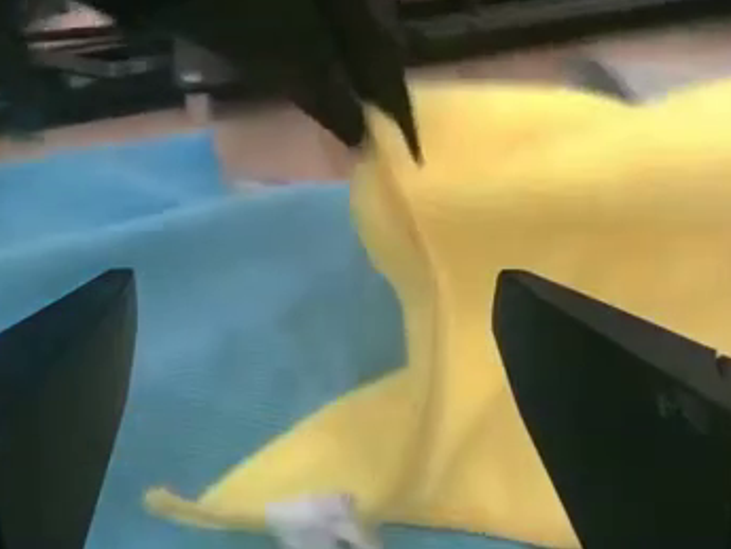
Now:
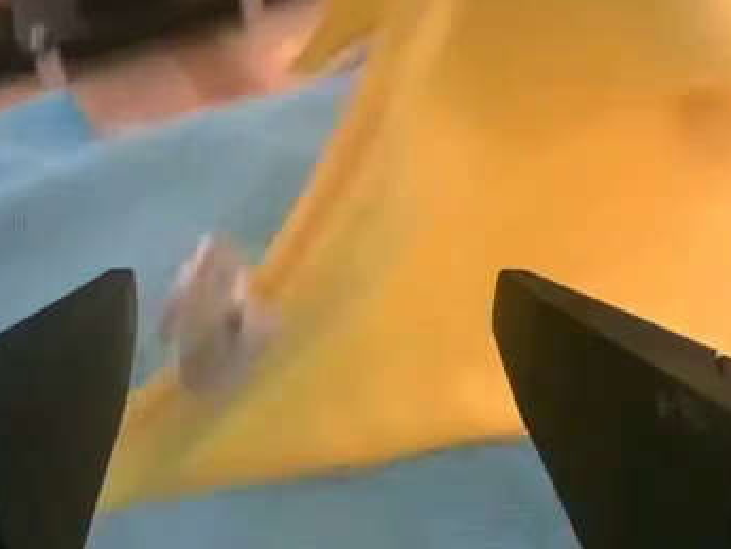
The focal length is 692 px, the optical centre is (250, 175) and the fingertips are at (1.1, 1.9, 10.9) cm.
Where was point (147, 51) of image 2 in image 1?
[287, 103]
